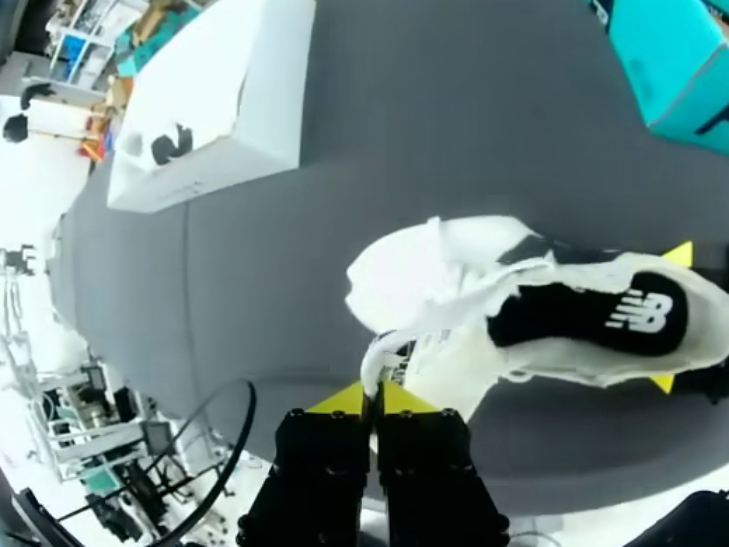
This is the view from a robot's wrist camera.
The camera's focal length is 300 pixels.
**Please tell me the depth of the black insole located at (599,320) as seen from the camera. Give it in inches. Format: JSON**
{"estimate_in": 6.6}

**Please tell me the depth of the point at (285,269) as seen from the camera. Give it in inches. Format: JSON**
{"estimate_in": 12.4}

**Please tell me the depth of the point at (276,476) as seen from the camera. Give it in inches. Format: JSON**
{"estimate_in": 2.6}

